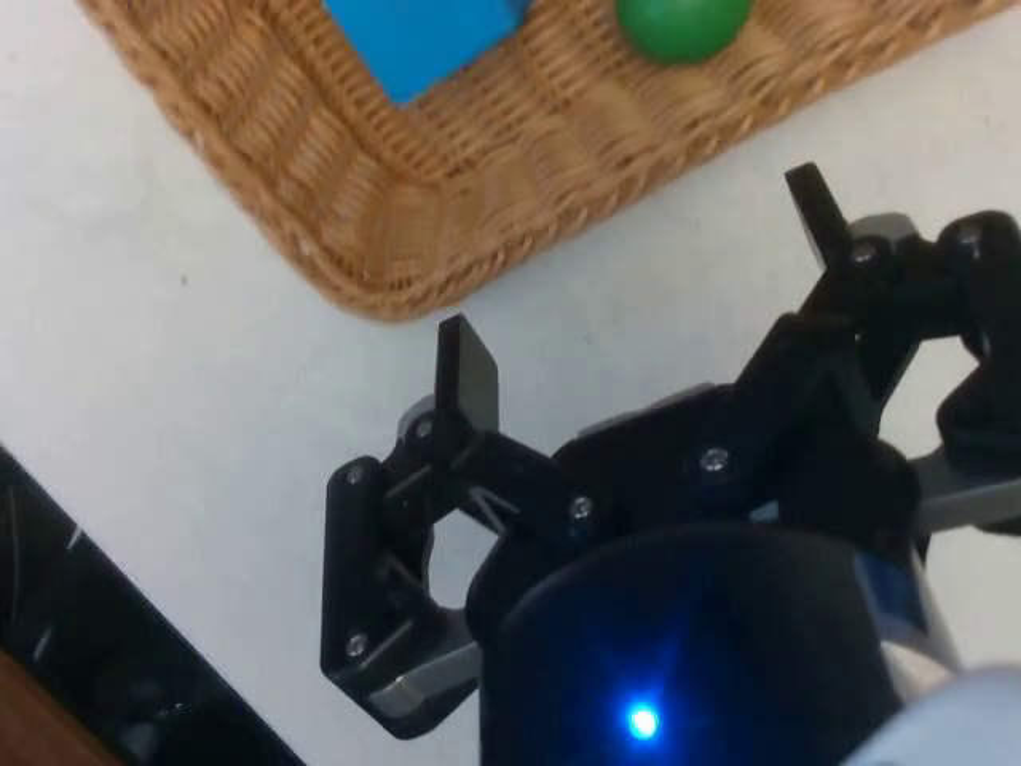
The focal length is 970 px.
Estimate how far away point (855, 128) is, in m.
0.371
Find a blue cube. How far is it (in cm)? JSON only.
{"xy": [418, 35], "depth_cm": 30.8}
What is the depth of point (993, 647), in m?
0.510
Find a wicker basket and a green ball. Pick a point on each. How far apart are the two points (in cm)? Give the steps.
Wicker basket: pixel (401, 209), depth: about 39.0 cm
Green ball: pixel (685, 24), depth: about 32.1 cm
Offset in the image plane: about 11.2 cm
Depth offset = 39.0 - 32.1 = 6.9 cm
Straight-line distance = sqrt(offset in the image plane^2 + depth offset^2) = sqrt(11.2^2 + 6.9^2) = 13.2 cm
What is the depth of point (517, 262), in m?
0.352
